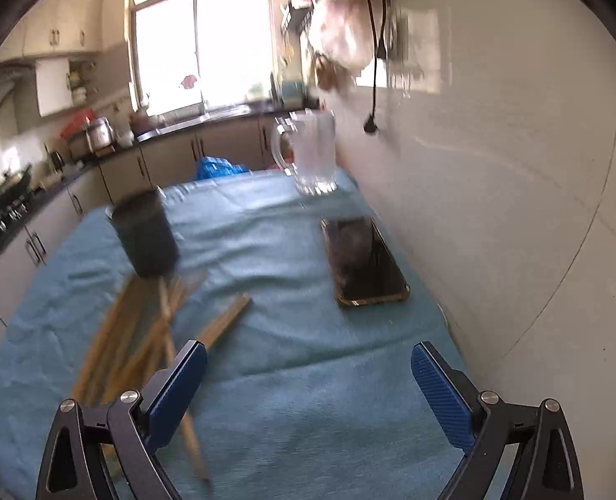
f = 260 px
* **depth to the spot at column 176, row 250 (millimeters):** 328
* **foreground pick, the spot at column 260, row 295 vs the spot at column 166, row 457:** spot at column 166, row 457
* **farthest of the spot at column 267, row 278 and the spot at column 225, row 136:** spot at column 225, row 136
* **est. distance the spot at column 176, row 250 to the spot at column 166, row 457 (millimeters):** 268
